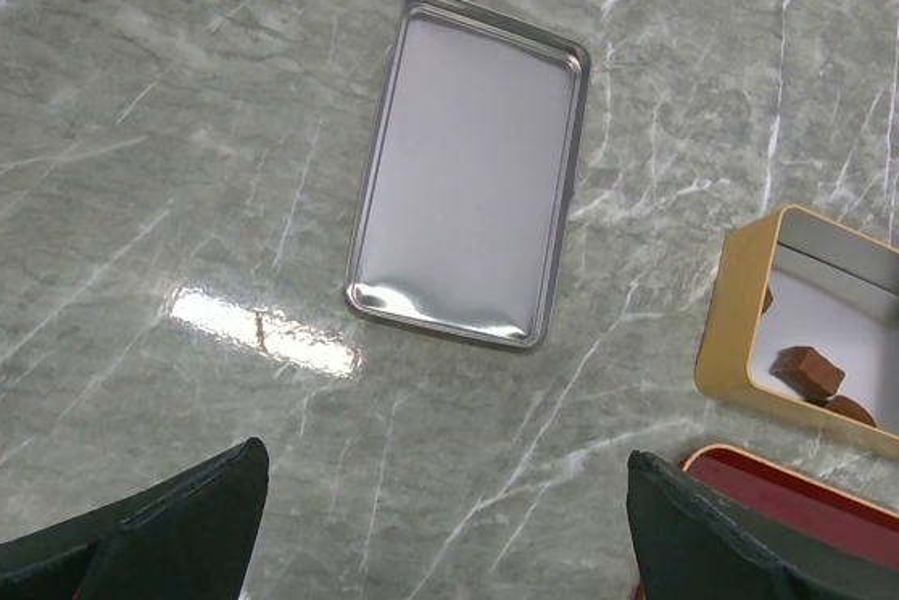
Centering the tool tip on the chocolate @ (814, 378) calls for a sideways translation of 23 centimetres to the right.
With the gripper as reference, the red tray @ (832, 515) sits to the right.
